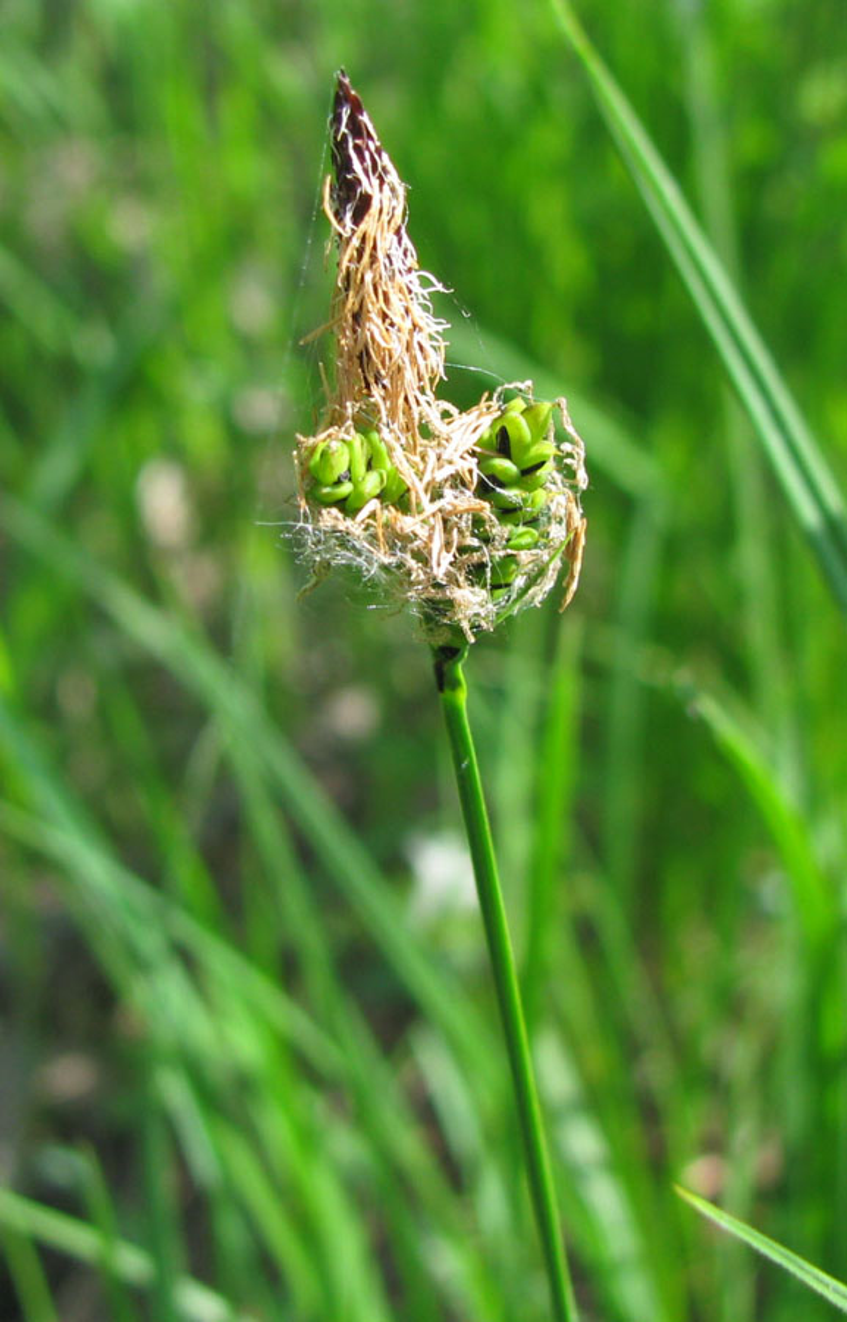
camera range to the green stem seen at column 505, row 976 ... 8.8cm.
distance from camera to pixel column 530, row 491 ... 8.7cm.
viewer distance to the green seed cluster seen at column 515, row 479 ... 8.6cm.
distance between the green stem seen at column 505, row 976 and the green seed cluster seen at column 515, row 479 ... 2.3cm.
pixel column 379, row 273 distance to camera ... 8.7cm.
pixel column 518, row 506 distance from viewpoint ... 8.7cm.
